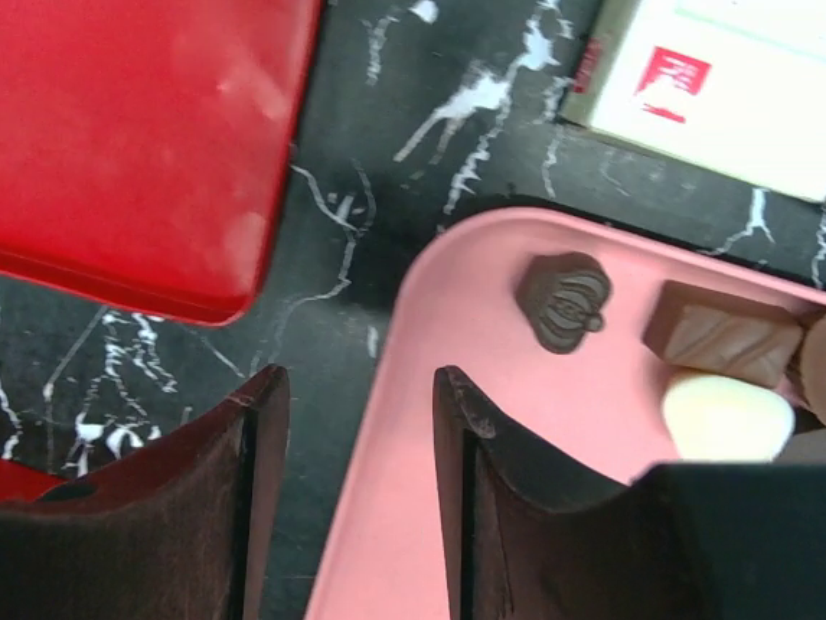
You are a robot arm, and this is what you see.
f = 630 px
Would you say the dark brown chocolate at pixel 722,333 is wider than 0.01 meters?
=> Yes
depth of the pink tray at pixel 459,322
=> Roughly 0.187 meters
Depth estimate for the red lid at pixel 39,98, please.
=> Roughly 0.178 meters
